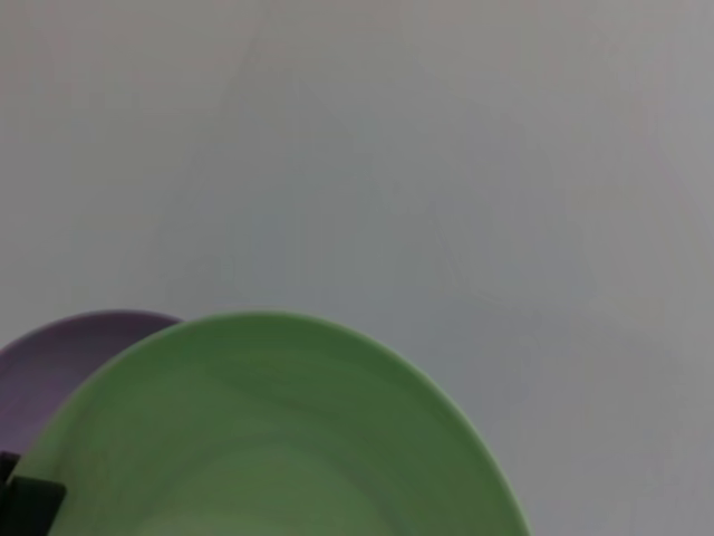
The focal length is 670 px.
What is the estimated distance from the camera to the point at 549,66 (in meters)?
0.582

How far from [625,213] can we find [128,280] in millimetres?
423

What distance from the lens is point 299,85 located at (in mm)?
620

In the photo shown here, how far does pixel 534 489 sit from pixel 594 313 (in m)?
0.142

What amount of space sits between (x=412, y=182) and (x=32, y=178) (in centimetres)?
35.0

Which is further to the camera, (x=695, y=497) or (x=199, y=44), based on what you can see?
(x=199, y=44)

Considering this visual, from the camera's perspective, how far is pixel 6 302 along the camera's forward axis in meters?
0.602

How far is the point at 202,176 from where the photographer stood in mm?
613

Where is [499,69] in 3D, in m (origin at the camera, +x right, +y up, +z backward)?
(0.117, 0.174, -0.590)

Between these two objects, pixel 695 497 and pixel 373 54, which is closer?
pixel 695 497

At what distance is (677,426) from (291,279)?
322 millimetres

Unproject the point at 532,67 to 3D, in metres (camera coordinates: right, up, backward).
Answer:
(0.144, 0.174, -0.585)

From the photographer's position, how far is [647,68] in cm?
56.5

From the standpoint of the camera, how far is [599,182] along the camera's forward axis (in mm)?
553

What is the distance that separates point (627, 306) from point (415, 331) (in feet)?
0.544

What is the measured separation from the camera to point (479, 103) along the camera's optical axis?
23.12 inches

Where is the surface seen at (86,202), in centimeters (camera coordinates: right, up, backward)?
(-25.2, 6.1, -61.7)

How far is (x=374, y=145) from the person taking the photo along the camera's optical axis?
23.49 inches

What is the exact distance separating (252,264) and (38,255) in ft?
0.642

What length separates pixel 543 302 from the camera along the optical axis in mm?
541
